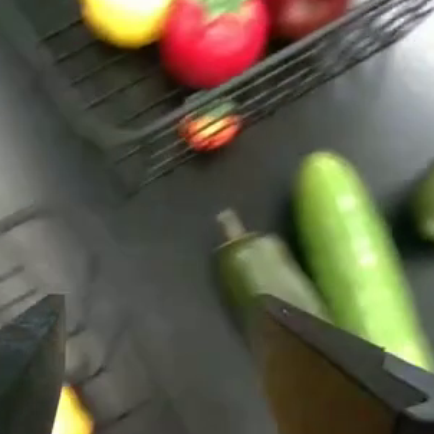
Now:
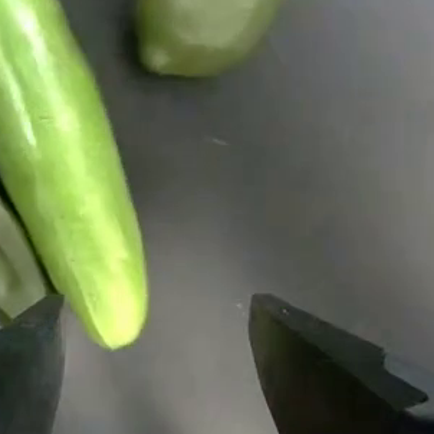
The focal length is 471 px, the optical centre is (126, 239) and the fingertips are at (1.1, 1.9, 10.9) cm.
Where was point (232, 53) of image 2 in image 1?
out of view
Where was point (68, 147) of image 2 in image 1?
[380, 270]
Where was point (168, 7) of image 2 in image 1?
out of view
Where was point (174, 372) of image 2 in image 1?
out of view
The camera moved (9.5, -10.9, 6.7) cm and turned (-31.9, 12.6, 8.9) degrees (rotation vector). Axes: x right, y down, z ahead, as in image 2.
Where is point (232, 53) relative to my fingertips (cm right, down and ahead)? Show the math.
Same point in image 1: out of view, so can't triangulate
Estimated depth: about 18.6 cm
Right of the camera = (x - centre x) * depth / focal length = (232 - 126) * 18.6 / 471 = 4.2 cm
Down from the camera = (y - centre y) * depth / focal length = (53 - 239) * 18.6 / 471 = -7.3 cm
From the fingertips = (right, down, depth) - fingertips = (4.2, -7.3, 18.6) - (1.1, 1.9, 10.9) = (3.1, -9.2, 7.7) cm
Between the fingers? no
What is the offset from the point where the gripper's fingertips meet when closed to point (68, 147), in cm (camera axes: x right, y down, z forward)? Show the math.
Same point in image 1: (380, 270)
Lens distortion: small
With the camera's turn undone = (380, 270) rotated by (31.9, -12.6, -8.9) degrees = (264, -39)
Disparity in x = 264 - 68 = 196 px
Pixels from centre = 264 - 126 = 138 px
Depth = (focal length * move right - pixels from centre * move ahead) / disparity = (471 * 9.5 - 138 * 6.7) / 196 = (4474.5 - 924.6) / 196 = 3549.9 / 196 = 18.1 cm
Right of the camera = (x - centre x) * depth / focal length = (68 - 126) * 18.1 / 471 = -2.2 cm
Down from the camera = (y - centre y) * depth / focal length = (147 - 239) * 18.1 / 471 = -3.5 cm
From the fingertips = (right, down, depth) - fingertips = (-2.2, -3.5, 18.1) - (1.1, 1.9, 10.9) = (-3.3, -5.4, 7.2) cm
Between the fingers? no
